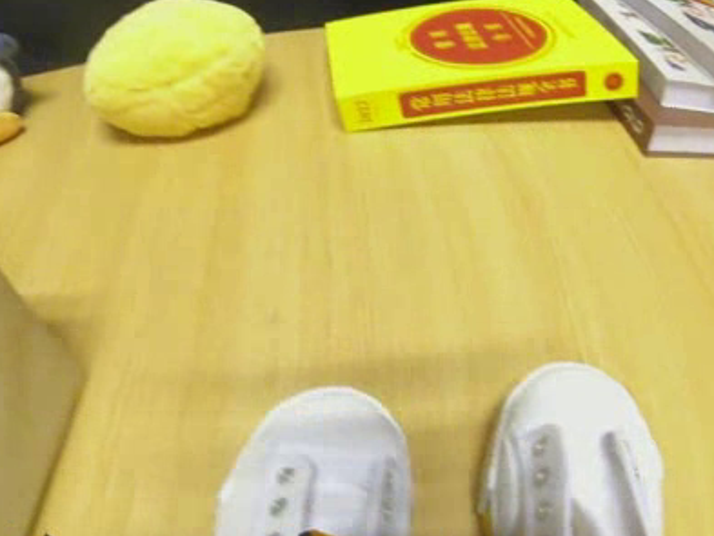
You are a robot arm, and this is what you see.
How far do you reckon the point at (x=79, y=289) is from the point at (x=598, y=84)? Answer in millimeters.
455 millimetres

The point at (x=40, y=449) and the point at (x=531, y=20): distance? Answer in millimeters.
557 millimetres

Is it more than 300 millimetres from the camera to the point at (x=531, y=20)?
yep

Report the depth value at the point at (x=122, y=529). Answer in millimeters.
271 millimetres

